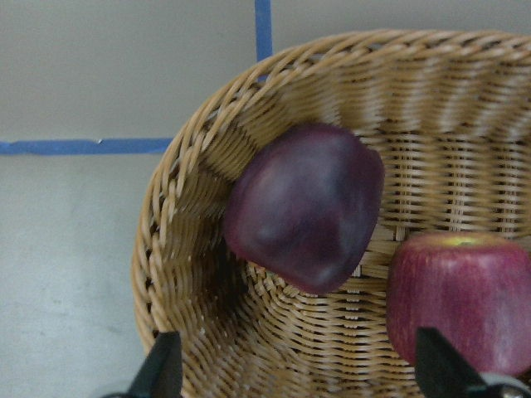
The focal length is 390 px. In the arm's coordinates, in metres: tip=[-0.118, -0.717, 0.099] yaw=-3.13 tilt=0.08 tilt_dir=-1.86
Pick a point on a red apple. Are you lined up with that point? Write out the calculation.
Red apple: at (461, 283)
Going straight down, the gripper lands at: (282, 283)
Gap right in the picture ~ 0.085 m
Gap up in the picture ~ 0.013 m
Picture right, in the arm's axes = (cos(yaw), sin(yaw)) = (cos(-3.13), sin(-3.13)) = (-1.000, -0.012)
Picture up, in the arm's axes = (-sin(yaw), cos(yaw)) = (0.012, -1.000)
Move = gap right * picture right + gap up * picture up = 0.085 * (-1.000, -0.012) + 0.013 * (0.012, -1.000) = (-0.085, -0.014) m
Target = tip + move = (-0.118, -0.717) + (-0.085, -0.014) = (-0.203, -0.731) m
Distance to move = sqrt((-0.085)**2 + (-0.014)**2) = 0.086 m
Lined up (within 0.02 m)? 0.086 >= 0.02, so no
